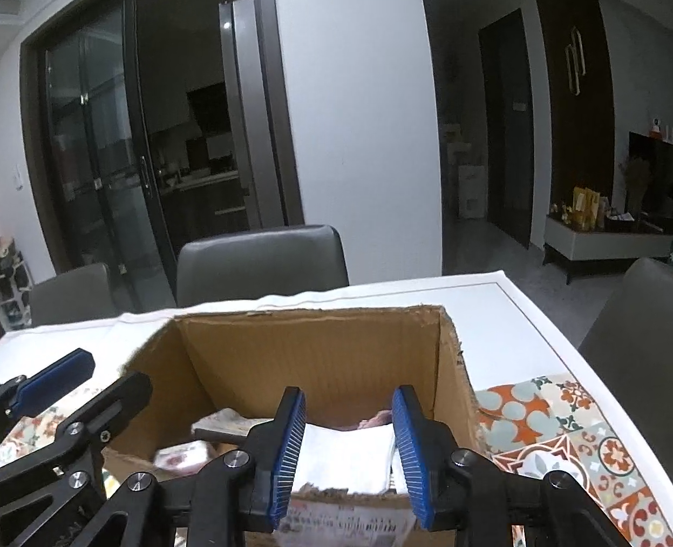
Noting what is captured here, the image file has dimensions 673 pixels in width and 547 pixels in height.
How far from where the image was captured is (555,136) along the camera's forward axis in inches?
71.76

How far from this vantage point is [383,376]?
260 mm

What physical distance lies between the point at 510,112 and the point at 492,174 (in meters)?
0.75

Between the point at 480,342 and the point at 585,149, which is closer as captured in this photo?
the point at 480,342

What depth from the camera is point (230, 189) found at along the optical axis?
3.20 m

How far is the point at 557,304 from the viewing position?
1.70 m

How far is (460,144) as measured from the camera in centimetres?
322.2

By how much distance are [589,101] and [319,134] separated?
6.820 ft

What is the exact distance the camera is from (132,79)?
3.860 ft

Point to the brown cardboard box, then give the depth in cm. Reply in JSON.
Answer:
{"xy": [311, 357], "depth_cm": 26.1}

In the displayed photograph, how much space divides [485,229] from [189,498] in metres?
3.38

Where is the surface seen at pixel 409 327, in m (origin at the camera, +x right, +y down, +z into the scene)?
(0.053, 0.039, 0.237)

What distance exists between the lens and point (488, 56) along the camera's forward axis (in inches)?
99.17

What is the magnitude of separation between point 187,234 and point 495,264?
3019 mm

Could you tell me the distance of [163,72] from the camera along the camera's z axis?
9.079 ft

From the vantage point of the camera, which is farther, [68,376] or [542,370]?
[542,370]

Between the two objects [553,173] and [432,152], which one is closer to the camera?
[432,152]

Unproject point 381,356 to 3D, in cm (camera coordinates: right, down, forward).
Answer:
(3.5, 6.4, 25.1)
